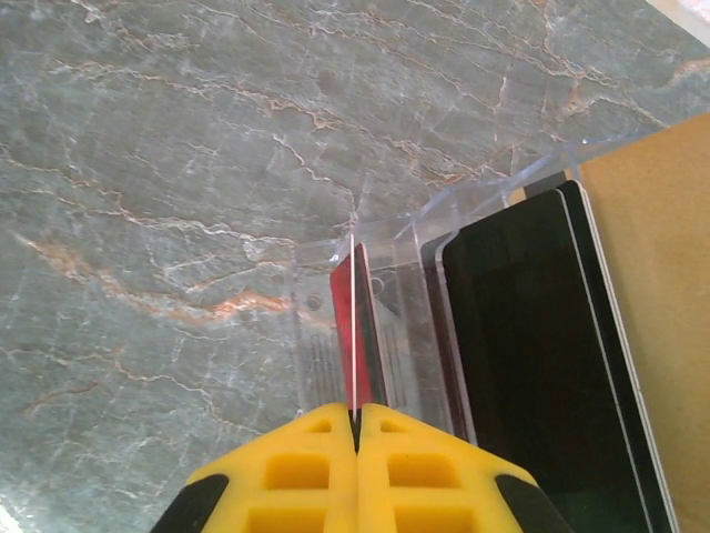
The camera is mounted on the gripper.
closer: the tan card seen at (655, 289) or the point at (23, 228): the tan card seen at (655, 289)
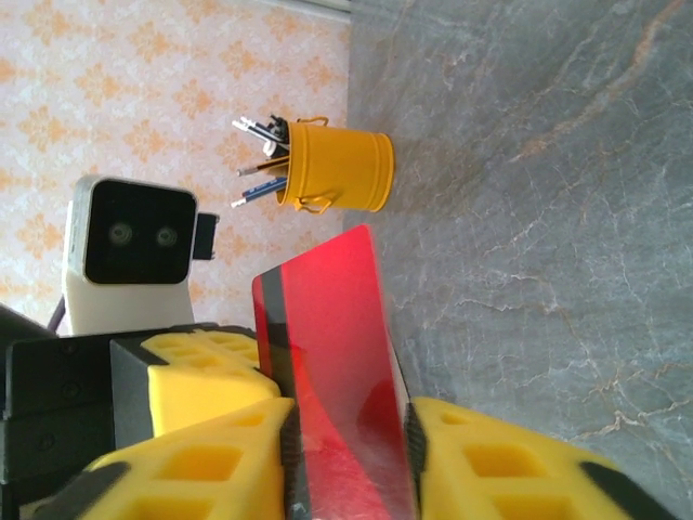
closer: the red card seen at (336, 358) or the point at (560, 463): the point at (560, 463)
